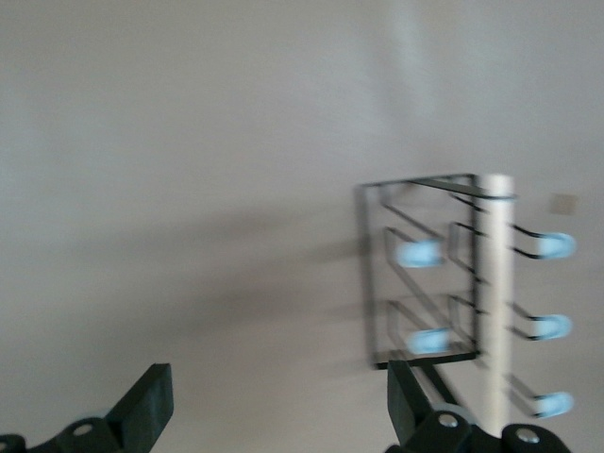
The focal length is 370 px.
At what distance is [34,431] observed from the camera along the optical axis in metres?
0.466

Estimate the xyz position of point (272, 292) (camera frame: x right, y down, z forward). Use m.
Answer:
(-0.039, 0.073, 0.435)

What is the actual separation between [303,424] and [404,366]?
38.9 centimetres

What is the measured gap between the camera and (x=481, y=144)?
40.4cm

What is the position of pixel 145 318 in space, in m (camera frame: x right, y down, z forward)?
(-0.192, 0.106, 0.438)

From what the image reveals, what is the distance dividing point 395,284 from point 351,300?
0.056 m

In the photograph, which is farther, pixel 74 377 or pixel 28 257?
pixel 74 377

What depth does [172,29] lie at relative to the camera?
14.74 inches

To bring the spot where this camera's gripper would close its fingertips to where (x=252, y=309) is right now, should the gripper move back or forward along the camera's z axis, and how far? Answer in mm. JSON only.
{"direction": "forward", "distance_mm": 275}

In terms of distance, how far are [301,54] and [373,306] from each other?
0.967 feet

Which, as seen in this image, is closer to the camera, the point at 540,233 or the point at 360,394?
the point at 540,233

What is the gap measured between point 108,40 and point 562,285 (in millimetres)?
583

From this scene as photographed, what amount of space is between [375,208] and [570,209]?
22.9 cm

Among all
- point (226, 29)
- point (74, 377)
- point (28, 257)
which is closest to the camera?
point (226, 29)

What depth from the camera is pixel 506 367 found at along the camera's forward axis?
0.461 meters

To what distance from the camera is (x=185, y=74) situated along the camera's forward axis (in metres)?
0.384

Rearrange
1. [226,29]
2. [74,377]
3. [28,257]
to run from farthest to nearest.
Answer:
[74,377], [28,257], [226,29]

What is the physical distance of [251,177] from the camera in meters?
0.407

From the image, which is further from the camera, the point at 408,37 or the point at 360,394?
the point at 360,394

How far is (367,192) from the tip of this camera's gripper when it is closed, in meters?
0.281

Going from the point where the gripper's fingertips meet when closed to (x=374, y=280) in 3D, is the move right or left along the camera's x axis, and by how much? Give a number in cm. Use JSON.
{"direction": "right", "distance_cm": 9.2}

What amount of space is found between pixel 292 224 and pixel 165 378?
0.934 feet

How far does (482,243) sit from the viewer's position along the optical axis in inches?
16.72

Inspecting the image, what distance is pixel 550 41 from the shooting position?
1.258 ft

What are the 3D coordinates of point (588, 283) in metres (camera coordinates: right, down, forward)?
(0.344, 0.064, 0.439)

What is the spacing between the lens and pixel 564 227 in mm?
425

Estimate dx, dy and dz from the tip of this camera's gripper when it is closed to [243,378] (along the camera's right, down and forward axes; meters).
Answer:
(-0.066, 0.124, 0.293)
